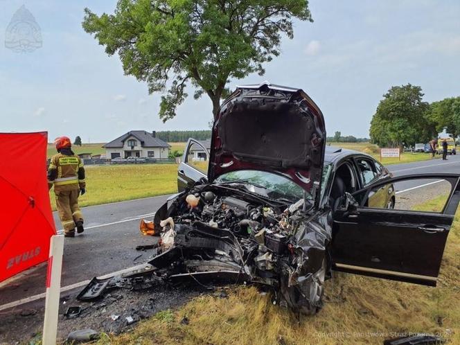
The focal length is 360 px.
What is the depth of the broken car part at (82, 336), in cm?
293.8
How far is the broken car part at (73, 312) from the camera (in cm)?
340.6
